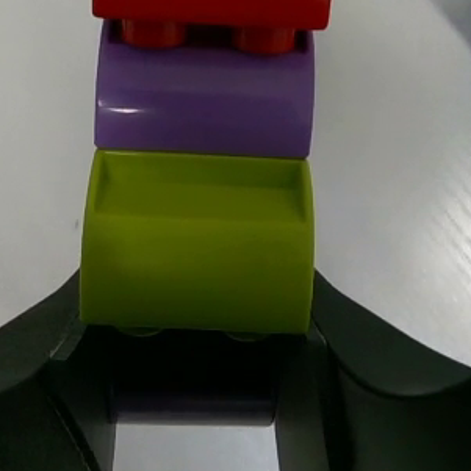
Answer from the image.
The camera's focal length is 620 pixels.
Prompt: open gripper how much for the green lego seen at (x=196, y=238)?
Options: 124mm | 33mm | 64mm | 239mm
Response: 33mm

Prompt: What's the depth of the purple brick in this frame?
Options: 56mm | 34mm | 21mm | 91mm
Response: 91mm

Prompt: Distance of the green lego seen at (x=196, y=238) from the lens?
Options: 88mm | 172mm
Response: 88mm

